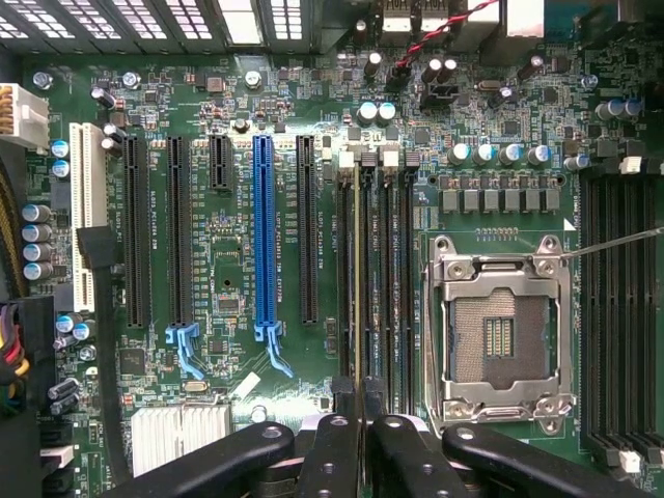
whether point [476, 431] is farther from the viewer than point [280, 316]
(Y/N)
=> N
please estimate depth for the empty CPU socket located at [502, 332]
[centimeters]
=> 20.5 centimeters
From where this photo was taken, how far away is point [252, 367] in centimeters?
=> 20.2 centimeters
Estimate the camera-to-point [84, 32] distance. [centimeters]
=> 17.8 centimeters
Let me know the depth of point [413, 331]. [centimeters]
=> 20.3 centimeters
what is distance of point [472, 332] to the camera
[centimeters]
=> 20.4 centimeters
